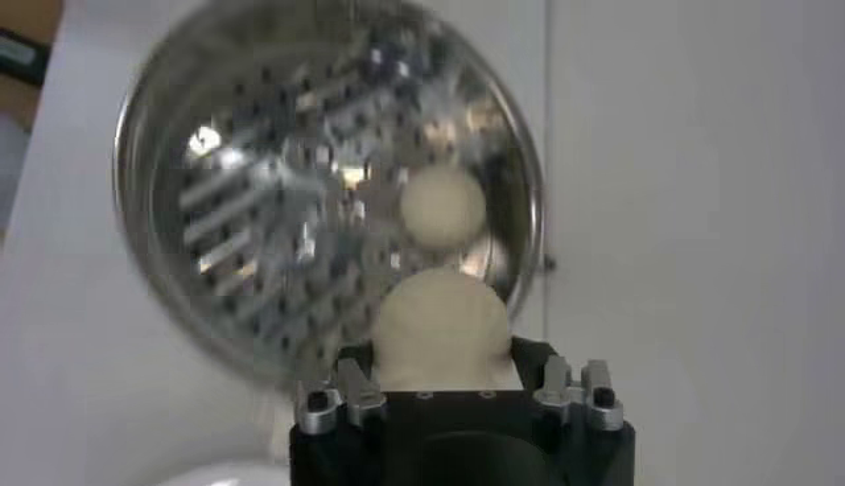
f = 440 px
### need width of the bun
0.070 m.

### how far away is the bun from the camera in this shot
0.360 m.

